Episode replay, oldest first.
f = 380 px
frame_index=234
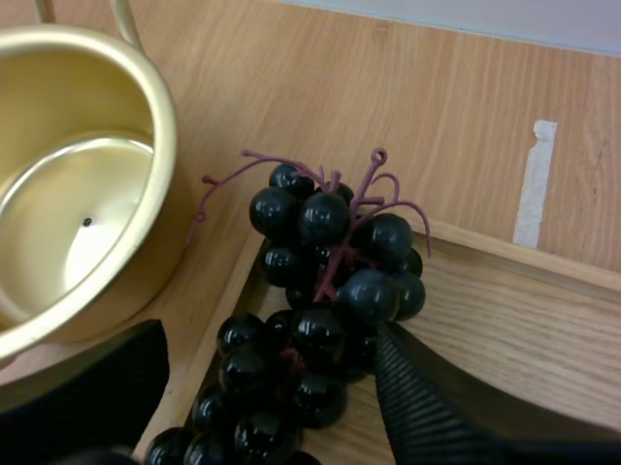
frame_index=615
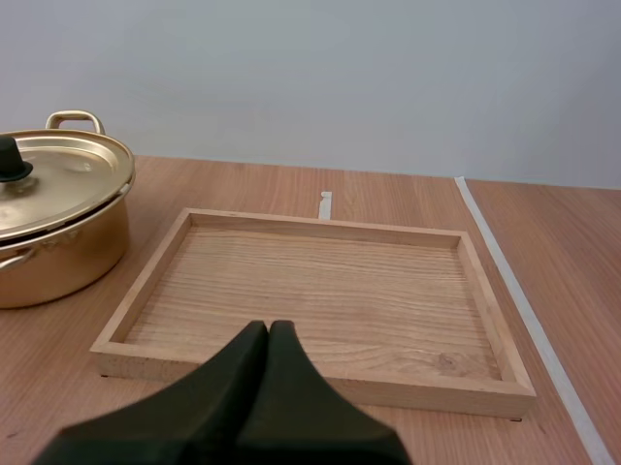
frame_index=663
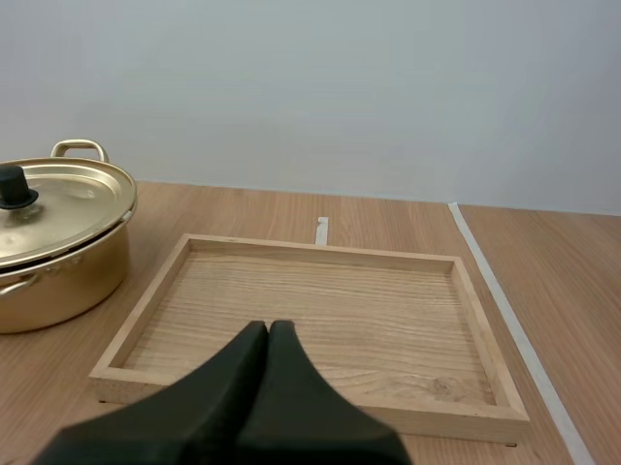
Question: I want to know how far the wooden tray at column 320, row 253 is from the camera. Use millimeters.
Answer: 345 millimeters

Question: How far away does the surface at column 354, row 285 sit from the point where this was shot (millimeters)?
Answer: 326 millimeters

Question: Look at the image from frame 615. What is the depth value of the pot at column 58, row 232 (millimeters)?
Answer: 238 millimeters

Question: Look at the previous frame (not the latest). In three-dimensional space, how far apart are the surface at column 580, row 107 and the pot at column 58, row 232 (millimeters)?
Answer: 501 millimeters

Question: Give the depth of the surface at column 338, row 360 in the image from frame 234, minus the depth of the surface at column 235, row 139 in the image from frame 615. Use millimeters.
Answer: -326 millimeters

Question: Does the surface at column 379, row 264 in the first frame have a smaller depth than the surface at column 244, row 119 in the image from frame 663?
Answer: yes

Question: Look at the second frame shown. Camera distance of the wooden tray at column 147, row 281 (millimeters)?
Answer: 269 millimeters

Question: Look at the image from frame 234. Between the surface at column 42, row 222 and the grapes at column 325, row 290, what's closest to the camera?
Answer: the grapes at column 325, row 290

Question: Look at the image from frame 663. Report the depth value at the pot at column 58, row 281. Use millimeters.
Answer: 259 millimeters

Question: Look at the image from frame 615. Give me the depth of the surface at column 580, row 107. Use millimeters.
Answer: 403 millimeters

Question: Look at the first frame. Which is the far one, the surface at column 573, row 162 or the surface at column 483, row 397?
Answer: the surface at column 573, row 162

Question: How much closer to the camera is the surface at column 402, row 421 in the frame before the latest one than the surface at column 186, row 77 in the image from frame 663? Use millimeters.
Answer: 196 millimeters

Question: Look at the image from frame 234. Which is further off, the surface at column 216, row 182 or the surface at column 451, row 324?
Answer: the surface at column 216, row 182

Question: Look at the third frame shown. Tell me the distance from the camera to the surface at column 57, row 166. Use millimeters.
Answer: 342 millimeters

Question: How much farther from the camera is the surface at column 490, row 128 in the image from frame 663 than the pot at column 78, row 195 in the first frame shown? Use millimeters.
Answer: 196 millimeters

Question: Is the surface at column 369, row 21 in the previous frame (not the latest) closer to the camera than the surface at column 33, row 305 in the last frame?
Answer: no

